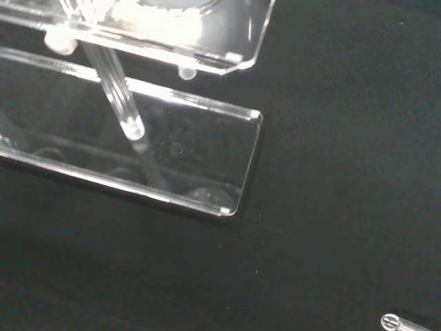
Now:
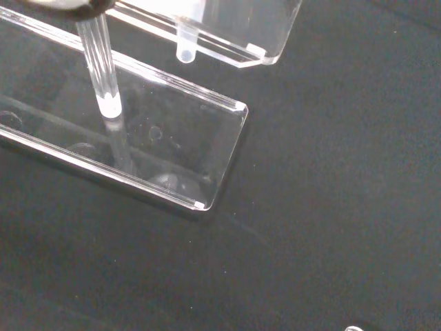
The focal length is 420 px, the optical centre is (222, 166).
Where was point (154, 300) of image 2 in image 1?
[192, 303]
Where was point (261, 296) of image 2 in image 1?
[293, 292]
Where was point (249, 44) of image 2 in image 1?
[228, 53]
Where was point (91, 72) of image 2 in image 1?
[111, 100]
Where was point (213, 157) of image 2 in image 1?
[234, 165]
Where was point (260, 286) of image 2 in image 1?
[292, 282]
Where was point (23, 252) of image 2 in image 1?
[70, 270]
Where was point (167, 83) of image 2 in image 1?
[183, 101]
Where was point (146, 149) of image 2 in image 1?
[171, 165]
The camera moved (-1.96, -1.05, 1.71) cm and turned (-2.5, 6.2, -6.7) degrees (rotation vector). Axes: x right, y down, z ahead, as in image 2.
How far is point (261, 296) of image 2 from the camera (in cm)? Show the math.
In image 1: (293, 292)
Lens distortion: small
With the camera's turn undone = (293, 292) rotated by (2.5, -6.2, 6.7) degrees = (233, 276)
Disparity in x = 233 - 261 = -28 px
Pixels from centre = 233 - 222 = 11 px
Depth = (focal length · move right - pixels from centre · move ahead) / disparity = (420 · (-1.96) - 11 · 1.71) / (-28) = (-823.2 - 18.81) / (-28) = -842.01 / (-28) = 30.1 cm
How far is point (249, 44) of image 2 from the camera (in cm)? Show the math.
In image 1: (228, 53)
Lens distortion: small
With the camera's turn undone = (228, 53) rotated by (2.5, -6.2, 6.7) degrees = (197, 32)
Disparity in x = 197 - 249 = -52 px
Pixels from centre = 197 - 222 = -25 px
Depth = (focal length · move right - pixels from centre · move ahead) / disparity = (420 · (-1.96) - (-25) · 1.71) / (-52) = (-823.2 - (-42.75)) / (-52) = -780.45 / (-52) = 15.0 cm
